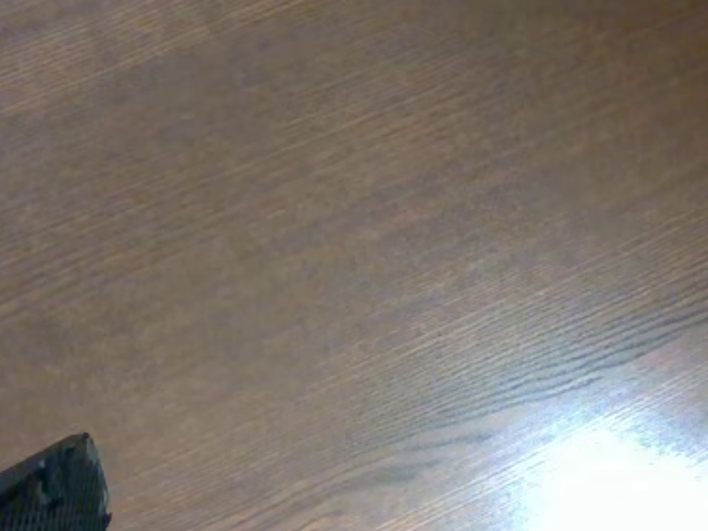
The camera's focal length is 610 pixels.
In this picture, how far from the camera is the surface at column 308, row 146? (Unit: cm) Answer in a sentence.
Seen from the camera, the surface at column 308, row 146 lies at a depth of 34.9 cm.
What's the depth to the surface at column 272, row 263? (Unit: cm) Answer in a sentence.
The z-distance from the camera to the surface at column 272, row 263 is 34.7 cm.
Would you say the surface at column 435, row 44 sits under 20 cm away from the camera?
no
